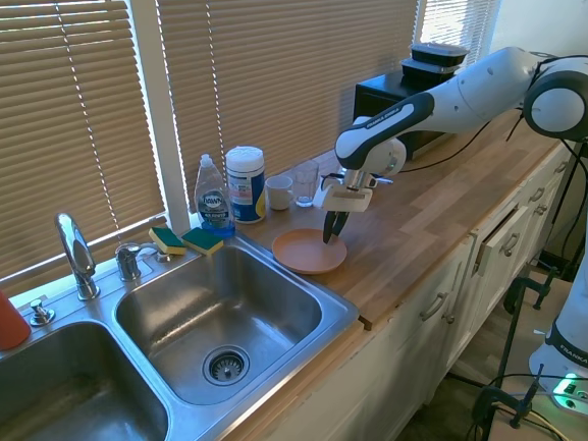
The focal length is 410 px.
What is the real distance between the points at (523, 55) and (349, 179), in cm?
46.2
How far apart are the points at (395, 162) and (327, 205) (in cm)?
19.8
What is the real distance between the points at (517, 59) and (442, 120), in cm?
15.6
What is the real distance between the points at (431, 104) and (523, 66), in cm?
15.9
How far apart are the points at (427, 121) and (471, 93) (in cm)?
9.1
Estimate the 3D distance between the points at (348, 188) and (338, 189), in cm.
3.1
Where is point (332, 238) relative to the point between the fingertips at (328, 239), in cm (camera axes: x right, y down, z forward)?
1.2, -0.2, 0.5
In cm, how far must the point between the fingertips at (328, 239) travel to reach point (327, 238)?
2.3
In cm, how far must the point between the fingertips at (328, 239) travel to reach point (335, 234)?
2.4
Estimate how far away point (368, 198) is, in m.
1.135
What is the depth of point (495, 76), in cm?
71.3
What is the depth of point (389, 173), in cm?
97.3
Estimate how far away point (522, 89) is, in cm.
70.7
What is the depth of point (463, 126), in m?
0.796
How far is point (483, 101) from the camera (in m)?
0.739
